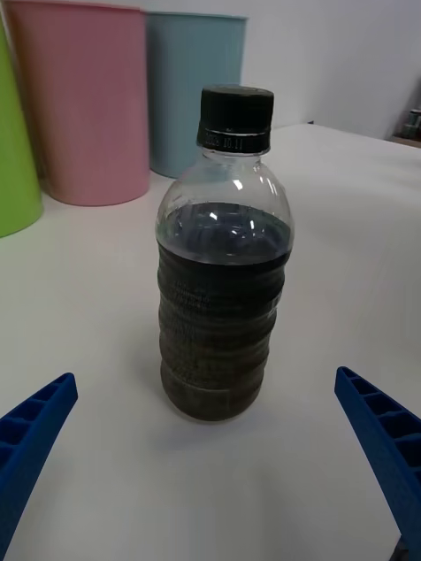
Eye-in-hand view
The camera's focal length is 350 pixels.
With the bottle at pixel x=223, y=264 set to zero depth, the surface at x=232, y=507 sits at 3.1 cm.
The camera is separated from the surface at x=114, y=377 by 24.6 cm.
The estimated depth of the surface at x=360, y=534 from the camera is 17.5 cm.
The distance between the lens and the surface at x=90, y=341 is 27.3 cm.
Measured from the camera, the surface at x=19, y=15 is 35.8 cm away.
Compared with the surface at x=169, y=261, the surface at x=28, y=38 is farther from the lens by 20.5 cm.
